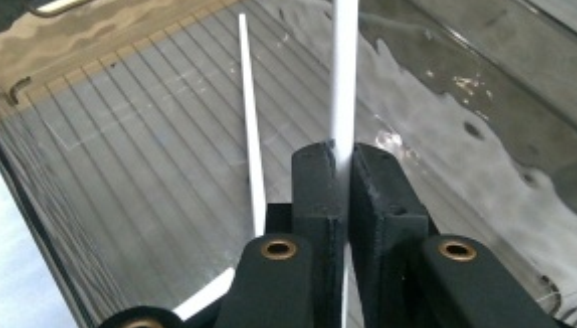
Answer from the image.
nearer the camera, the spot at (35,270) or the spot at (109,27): The spot at (35,270).
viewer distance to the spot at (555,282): 19 cm.
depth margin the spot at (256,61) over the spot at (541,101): 10 cm.
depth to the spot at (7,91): 23 cm.
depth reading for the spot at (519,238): 19 cm.
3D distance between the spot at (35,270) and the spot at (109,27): 13 cm.
